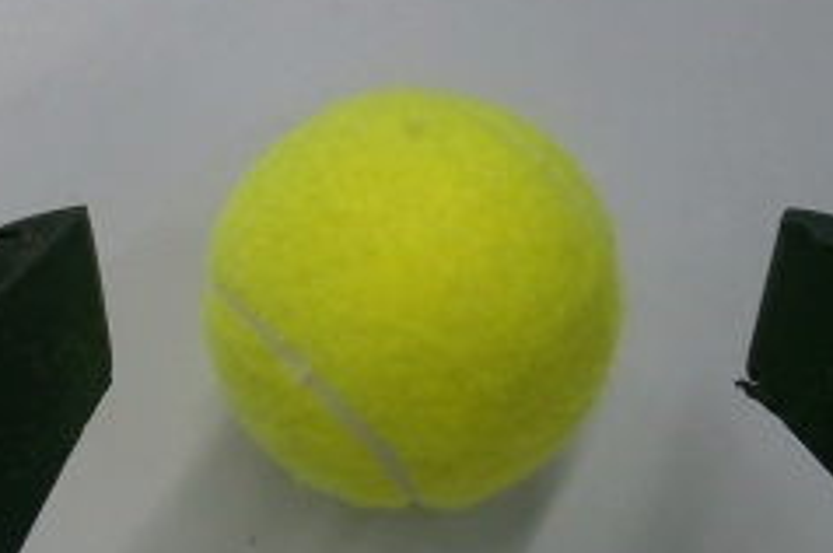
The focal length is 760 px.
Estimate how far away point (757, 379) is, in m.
0.097
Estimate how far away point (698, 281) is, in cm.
17.2
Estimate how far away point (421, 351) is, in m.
0.095
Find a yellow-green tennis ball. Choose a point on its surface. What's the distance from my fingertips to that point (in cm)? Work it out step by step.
Where the fingertips would meet: pixel (414, 278), depth ~ 10.8 cm
Yellow-green tennis ball: pixel (414, 313), depth ~ 9.5 cm
Forward = object depth - fingertip depth = 9.5 - 10.8 = -1.3 cm
Right of the fingertips ~ 0.0 cm
Down from the fingertips ~ 0.5 cm
Distance = sqrt(forward**2 + right**2 + down**2) = sqrt((-1.3)**2 + 0.0**2 + 0.5**2) = 1.4 cm
